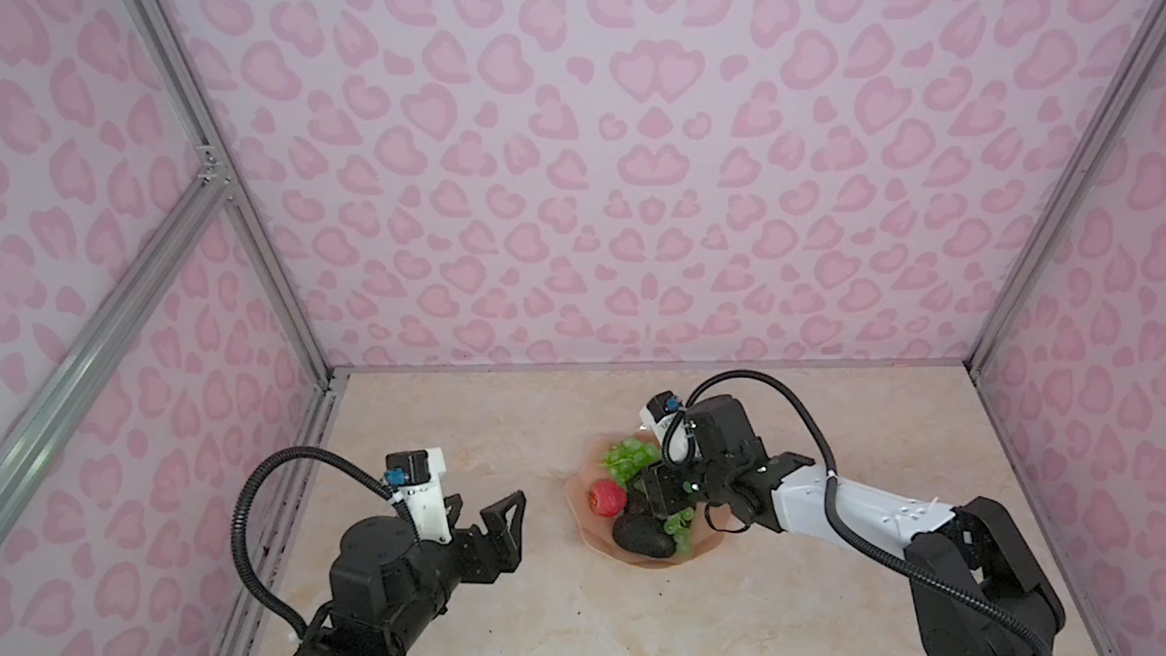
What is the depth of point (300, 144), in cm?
95.2
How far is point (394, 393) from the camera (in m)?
1.213
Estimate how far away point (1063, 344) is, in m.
1.055
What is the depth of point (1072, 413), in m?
1.036
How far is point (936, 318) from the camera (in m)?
1.193
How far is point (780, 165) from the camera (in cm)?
98.8
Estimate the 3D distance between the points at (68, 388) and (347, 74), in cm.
50.3
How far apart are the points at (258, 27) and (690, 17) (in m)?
0.528
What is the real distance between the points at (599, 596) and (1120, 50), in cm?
96.8
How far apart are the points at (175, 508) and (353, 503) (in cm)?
23.5
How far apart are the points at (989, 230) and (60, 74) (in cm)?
120.3
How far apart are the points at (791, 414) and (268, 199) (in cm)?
81.5
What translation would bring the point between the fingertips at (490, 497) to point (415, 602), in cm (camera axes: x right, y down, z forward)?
-3.1, 7.0, -17.4
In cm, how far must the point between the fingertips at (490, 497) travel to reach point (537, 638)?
26.8
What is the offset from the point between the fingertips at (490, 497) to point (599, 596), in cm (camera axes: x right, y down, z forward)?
11.5, 15.9, 20.6
